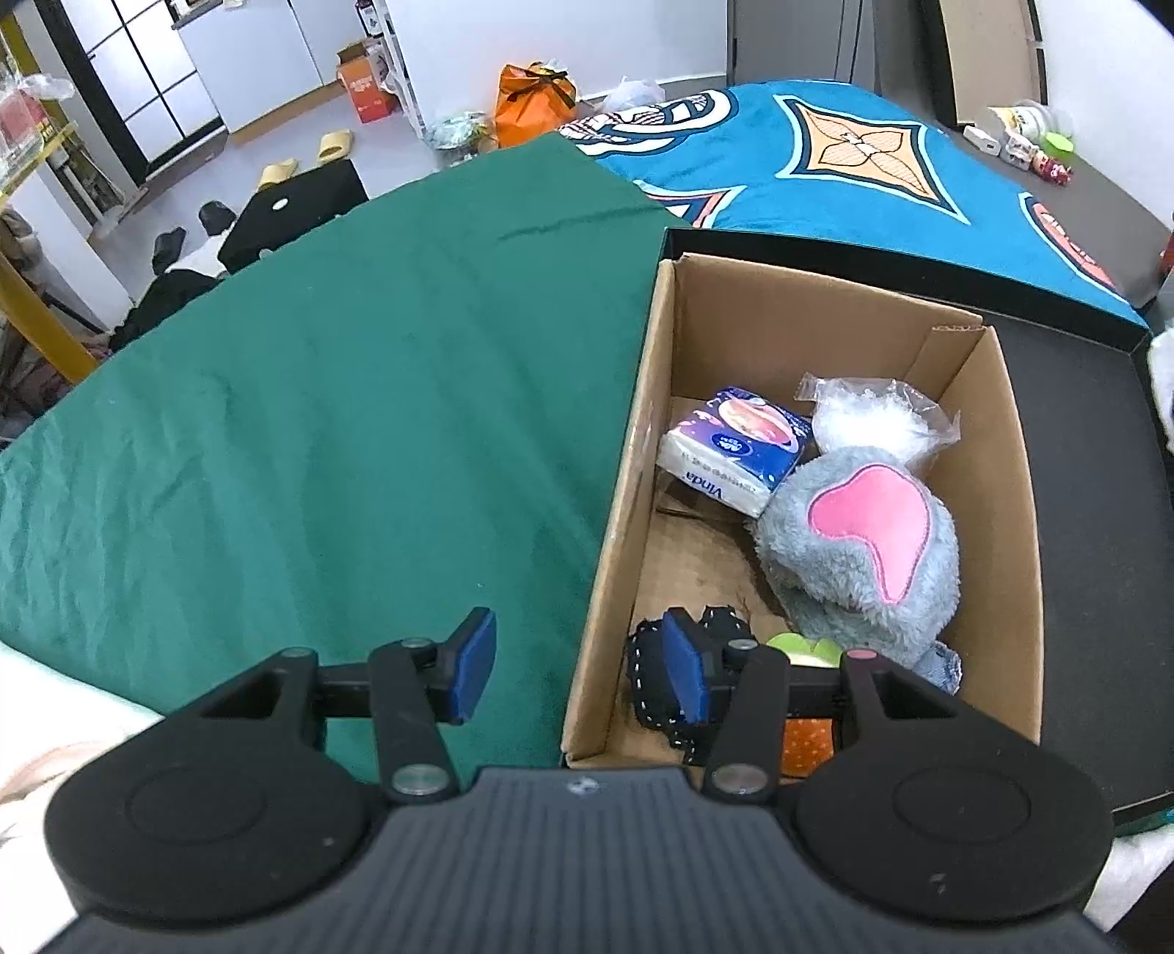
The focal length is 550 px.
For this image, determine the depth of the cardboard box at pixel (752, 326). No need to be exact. Looks like 21 cm.
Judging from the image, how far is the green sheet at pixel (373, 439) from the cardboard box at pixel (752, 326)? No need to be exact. My estimate is 21 cm.
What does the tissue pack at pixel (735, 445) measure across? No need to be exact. About 4 cm.
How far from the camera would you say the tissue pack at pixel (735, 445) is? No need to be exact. I'd say 20 cm.
